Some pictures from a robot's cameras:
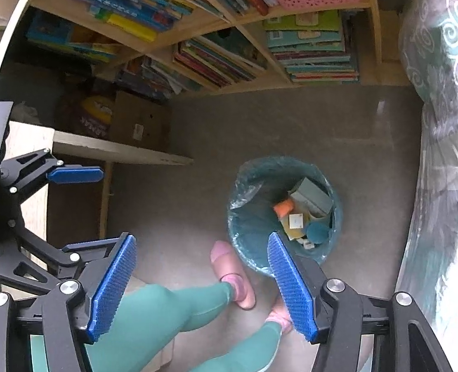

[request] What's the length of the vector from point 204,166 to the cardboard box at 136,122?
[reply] Around 30.1 centimetres.
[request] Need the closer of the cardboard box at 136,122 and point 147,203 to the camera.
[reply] The cardboard box at 136,122, by the look of it.
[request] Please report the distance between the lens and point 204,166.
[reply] The depth is 93.1 centimetres.
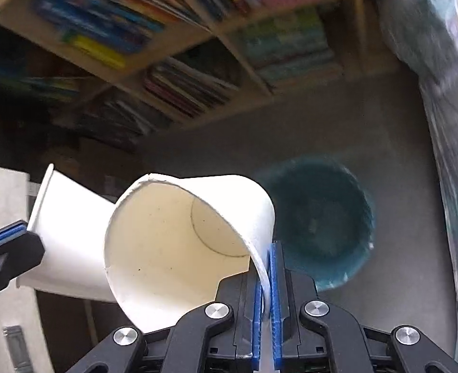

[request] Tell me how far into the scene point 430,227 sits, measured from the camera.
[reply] Roughly 62.2 centimetres.
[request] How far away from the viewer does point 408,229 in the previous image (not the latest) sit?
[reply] The camera is 57.1 centimetres from point 408,229 in the previous image (not the latest).
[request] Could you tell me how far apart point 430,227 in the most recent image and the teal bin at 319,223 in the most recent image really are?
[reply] That's roughly 30.0 centimetres.
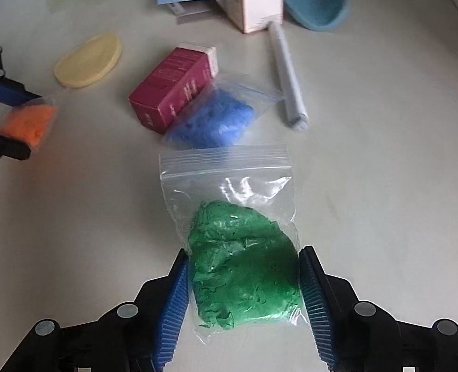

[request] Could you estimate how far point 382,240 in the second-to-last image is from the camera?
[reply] 67.6 centimetres or so.
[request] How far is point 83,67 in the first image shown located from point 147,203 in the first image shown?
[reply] approx 62.6 centimetres
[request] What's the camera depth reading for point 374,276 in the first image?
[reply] 60.9 centimetres from the camera.
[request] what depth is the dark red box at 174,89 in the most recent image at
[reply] The camera is 16.9 centimetres from the dark red box at 174,89 in the most recent image.
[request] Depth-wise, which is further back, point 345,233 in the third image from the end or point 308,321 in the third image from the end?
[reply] Point 345,233 in the third image from the end is farther.
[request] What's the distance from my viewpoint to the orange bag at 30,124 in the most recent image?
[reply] 15.6 centimetres from the camera.
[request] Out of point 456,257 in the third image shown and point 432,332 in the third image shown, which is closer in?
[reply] Point 432,332 in the third image shown is the nearer one.
